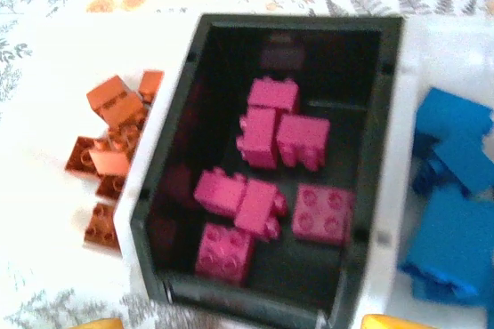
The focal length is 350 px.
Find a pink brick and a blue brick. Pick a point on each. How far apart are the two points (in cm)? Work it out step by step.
Pink brick: at (302, 136), depth ≈ 22.5 cm
Blue brick: at (454, 243), depth ≈ 15.5 cm
Offset across the image ≈ 8.3 cm
Depth offset = 22.5 − 15.5 = 7.0 cm
Total distance = √(offset across the image² + depth offset²) = √(8.3² + 7.0²) = 10.9 cm
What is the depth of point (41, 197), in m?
0.305
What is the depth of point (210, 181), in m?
0.230
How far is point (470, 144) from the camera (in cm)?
18.2
